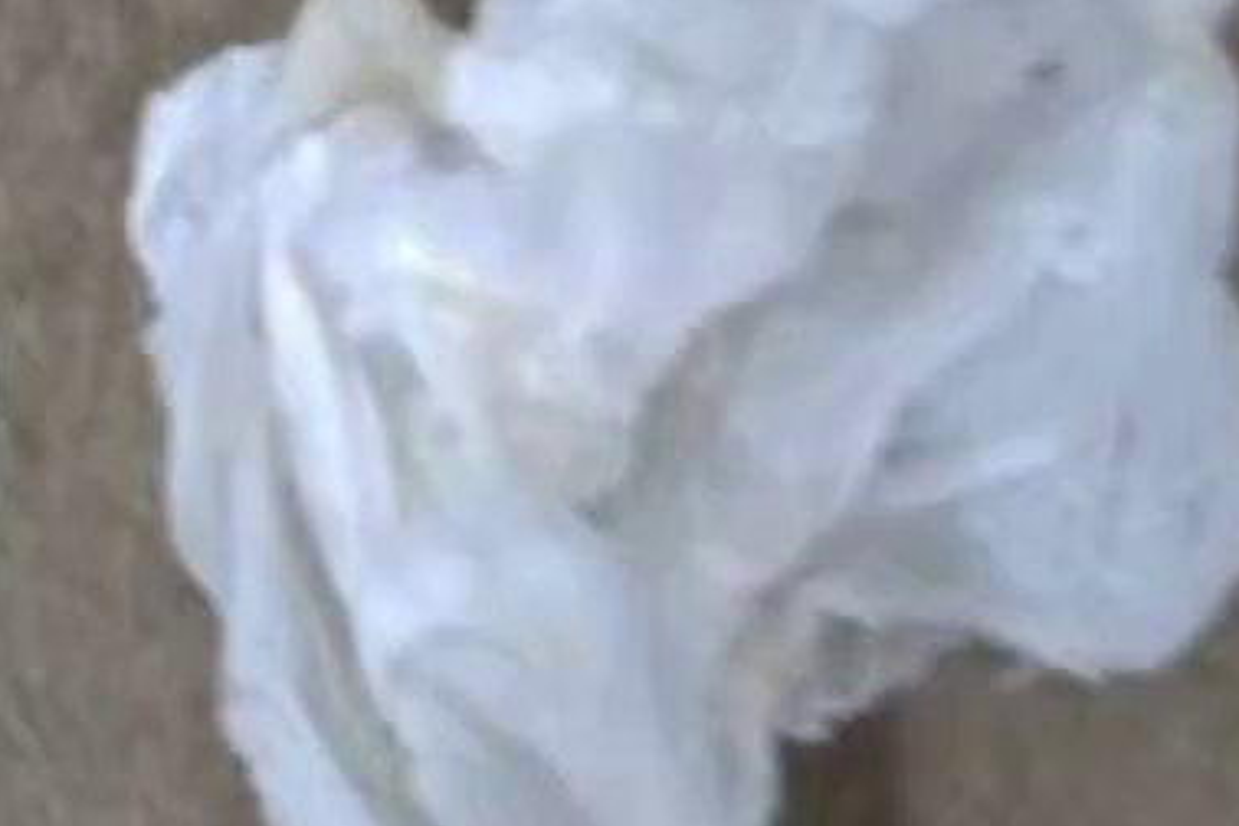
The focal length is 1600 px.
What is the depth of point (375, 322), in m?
0.150
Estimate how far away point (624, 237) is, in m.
0.147
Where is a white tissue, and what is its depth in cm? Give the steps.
Location: (719, 335)
Edges: (158, 386), (1233, 300)
Apparent span = √((1233 − 158)² + (386 − 300)²) = 1078 px
Actual span ≈ 10.5 cm
Depth = focal length × actual span / apparent span = 1600 × 10.5 / 1078 = 15.6 cm
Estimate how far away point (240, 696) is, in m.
0.145
